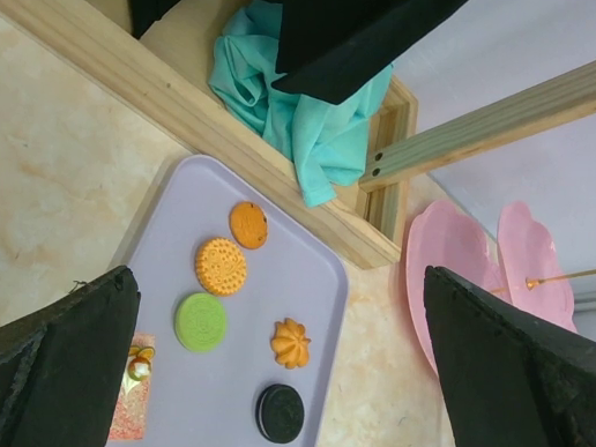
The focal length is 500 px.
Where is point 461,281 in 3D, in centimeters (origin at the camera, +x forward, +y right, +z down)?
(12.9, 4.2, 1.5)

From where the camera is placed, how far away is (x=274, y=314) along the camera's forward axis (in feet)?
1.474

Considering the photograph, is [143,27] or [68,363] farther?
[143,27]

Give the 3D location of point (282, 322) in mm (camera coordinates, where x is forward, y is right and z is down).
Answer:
(453, -14, 90)

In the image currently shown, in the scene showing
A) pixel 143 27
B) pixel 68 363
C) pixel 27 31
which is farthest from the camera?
pixel 143 27

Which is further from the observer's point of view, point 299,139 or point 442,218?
point 442,218

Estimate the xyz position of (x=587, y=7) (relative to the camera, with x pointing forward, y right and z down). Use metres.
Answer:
(0.503, 0.291, -0.217)

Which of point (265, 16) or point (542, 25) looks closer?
point (265, 16)

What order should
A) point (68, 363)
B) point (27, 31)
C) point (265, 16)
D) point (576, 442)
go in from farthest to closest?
point (265, 16)
point (27, 31)
point (68, 363)
point (576, 442)

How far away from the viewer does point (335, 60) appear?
32.2 cm

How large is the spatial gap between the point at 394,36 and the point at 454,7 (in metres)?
0.038

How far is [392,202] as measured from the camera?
1.826 ft

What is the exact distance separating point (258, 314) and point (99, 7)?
0.944ft

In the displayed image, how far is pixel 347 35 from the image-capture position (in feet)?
1.027

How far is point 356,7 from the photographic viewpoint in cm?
31.3

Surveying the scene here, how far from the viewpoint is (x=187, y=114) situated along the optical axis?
0.390m

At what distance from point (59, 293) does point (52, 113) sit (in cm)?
13.0

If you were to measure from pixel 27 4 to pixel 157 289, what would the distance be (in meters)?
0.219

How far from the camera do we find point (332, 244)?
51.8 centimetres

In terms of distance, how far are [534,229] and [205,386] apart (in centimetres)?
46.4

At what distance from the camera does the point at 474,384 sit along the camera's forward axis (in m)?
0.115

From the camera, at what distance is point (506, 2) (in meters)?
0.518

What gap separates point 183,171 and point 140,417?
0.197m
